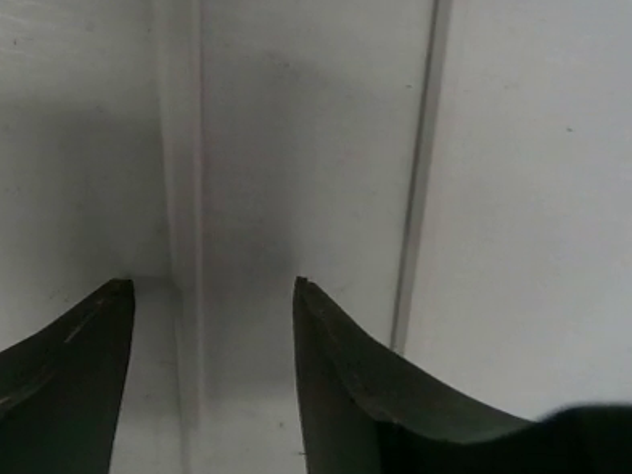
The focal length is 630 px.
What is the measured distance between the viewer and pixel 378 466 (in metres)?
0.062

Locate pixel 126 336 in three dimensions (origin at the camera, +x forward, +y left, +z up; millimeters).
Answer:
(136, 42, -22)

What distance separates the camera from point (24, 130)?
11.6 cm

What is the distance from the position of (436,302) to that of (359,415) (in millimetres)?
104

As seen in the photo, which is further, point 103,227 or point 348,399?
point 103,227

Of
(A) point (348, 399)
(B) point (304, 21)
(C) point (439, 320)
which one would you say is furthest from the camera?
(C) point (439, 320)

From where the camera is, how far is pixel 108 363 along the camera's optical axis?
0.389 ft

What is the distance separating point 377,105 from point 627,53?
54mm

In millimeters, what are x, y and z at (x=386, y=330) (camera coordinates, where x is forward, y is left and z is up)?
(177, -19, -26)

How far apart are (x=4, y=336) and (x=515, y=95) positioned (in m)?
0.131

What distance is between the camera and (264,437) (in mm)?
195

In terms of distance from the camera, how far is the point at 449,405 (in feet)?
0.264

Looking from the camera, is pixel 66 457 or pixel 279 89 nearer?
pixel 66 457

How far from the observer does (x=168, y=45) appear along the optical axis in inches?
4.47

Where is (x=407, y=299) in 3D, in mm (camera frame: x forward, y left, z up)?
(171, -24, -17)

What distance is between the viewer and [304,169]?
13.8 centimetres

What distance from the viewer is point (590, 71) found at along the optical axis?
0.140 meters

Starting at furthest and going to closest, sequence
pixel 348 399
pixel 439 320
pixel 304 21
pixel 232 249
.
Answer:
pixel 439 320 → pixel 232 249 → pixel 304 21 → pixel 348 399

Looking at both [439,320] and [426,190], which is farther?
[439,320]

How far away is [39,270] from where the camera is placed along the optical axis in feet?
0.450

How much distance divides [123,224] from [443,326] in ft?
0.310

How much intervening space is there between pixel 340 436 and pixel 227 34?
0.074 meters

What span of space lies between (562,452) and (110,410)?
0.101 m
